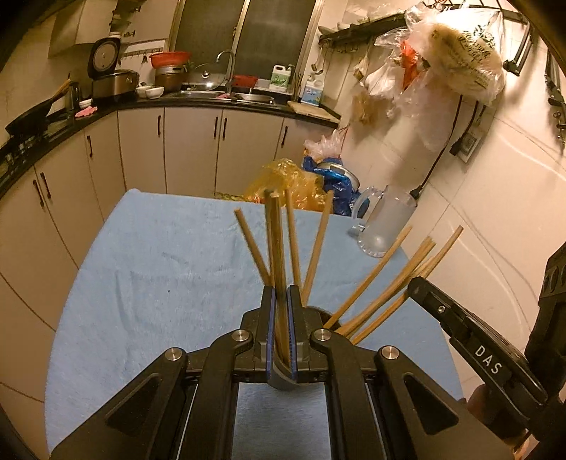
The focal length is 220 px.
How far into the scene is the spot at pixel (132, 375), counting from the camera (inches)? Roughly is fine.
about 7 inches
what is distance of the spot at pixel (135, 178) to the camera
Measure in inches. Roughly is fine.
about 50 inches
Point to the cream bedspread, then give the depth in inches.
This photo doesn't show any cream bedspread.
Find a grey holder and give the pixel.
(283, 379)
